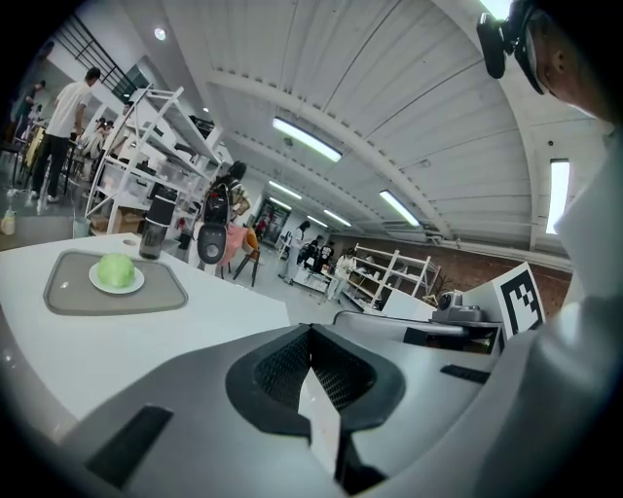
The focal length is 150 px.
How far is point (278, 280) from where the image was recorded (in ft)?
11.254

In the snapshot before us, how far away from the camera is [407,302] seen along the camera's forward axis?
1022 millimetres

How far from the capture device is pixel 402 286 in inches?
141.14

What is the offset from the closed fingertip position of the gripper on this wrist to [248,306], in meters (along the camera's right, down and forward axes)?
(-0.229, 0.151, 0.376)

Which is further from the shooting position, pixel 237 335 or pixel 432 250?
pixel 432 250

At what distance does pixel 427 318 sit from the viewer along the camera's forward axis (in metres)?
0.975

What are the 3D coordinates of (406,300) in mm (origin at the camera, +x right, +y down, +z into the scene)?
(778, 408, 1037)

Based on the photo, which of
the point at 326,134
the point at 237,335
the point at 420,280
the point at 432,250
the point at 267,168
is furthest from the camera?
the point at 267,168

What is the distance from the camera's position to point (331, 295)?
3.602 meters

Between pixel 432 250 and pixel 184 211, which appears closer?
pixel 184 211

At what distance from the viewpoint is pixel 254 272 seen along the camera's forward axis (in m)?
2.427

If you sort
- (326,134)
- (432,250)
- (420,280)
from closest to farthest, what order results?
(326,134), (420,280), (432,250)

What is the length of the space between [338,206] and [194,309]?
4994 mm

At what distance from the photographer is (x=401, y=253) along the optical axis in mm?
4052

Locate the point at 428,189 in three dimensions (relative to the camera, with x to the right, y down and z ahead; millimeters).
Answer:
(2119, -1092, 2109)

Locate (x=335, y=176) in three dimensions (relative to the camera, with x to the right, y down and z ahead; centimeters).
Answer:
(61.2, -181.2, 337.6)

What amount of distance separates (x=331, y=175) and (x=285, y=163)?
1.213 metres

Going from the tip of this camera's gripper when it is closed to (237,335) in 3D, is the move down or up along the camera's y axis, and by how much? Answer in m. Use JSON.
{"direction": "down", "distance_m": 0.170}

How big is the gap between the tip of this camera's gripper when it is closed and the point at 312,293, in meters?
3.725

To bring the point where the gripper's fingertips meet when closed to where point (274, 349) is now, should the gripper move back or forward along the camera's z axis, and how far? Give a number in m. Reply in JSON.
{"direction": "back", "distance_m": 0.031}

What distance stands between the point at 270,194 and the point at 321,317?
4.191 m

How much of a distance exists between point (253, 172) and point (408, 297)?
18.012 ft

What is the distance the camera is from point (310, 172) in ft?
11.857

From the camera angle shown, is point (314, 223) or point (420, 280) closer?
point (420, 280)

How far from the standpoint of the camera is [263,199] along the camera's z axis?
15.758ft

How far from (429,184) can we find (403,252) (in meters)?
2.477

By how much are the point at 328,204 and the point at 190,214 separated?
396.9cm
